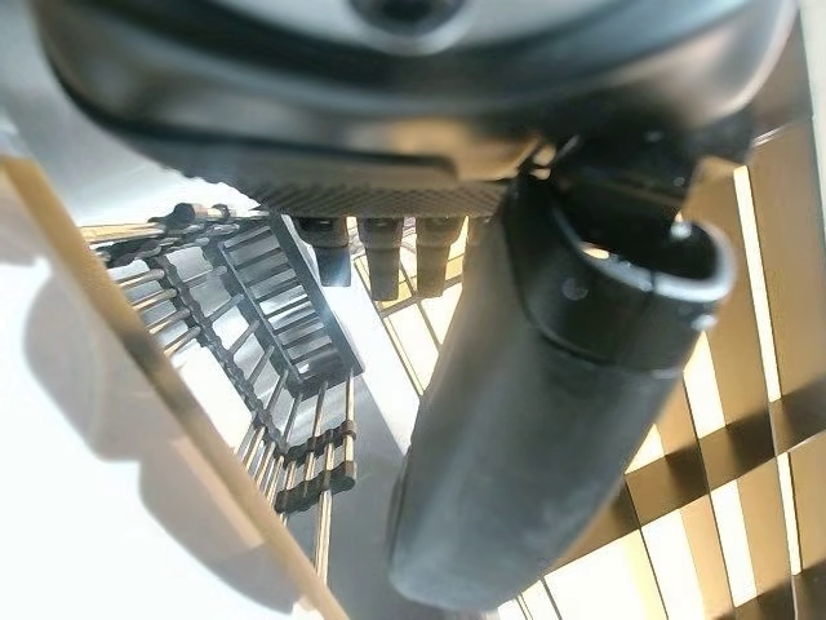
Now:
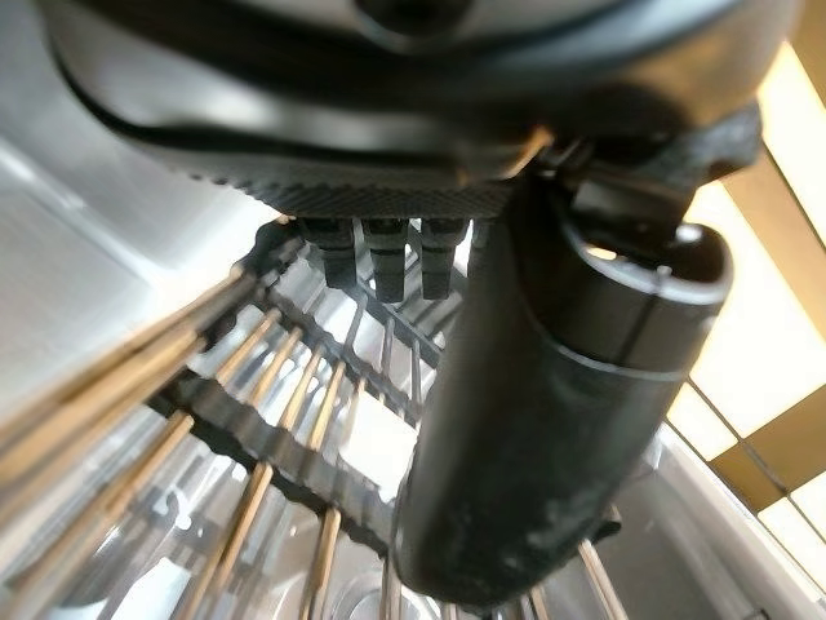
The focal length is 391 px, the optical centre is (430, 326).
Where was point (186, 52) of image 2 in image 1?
on the gripper
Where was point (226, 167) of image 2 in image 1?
on the gripper
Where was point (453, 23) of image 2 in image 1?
on the gripper
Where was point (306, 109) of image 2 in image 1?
on the gripper
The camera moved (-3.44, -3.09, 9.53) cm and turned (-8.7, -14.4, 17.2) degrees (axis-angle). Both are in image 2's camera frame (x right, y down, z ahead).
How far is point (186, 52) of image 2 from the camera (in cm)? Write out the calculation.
Match in image 1: it moves with the camera, so can't triangulate
Depth ≈ 4.3 cm
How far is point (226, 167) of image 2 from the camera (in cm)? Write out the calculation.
Match in image 1: it moves with the camera, so can't triangulate
Depth ≈ 6.3 cm
